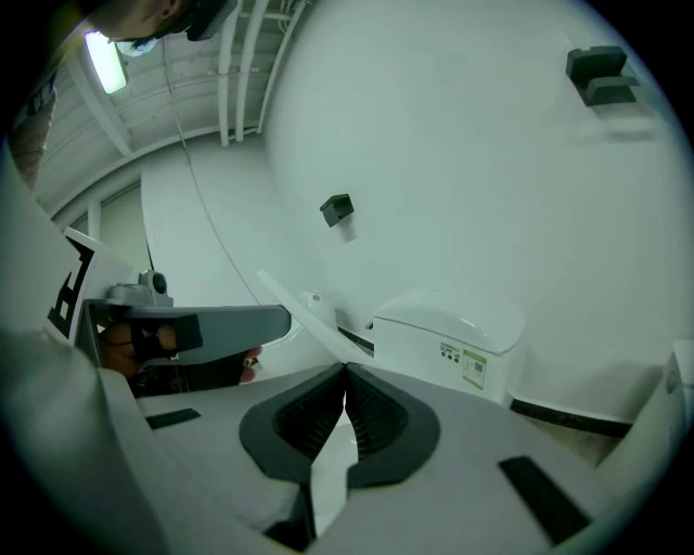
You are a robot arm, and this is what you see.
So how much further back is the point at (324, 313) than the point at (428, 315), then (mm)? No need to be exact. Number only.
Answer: 804
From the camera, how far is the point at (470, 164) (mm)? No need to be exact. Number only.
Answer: 352
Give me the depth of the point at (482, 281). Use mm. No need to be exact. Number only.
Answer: 450
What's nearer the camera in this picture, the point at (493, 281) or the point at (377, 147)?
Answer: point at (493, 281)
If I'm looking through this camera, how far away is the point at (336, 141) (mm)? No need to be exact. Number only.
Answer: 733
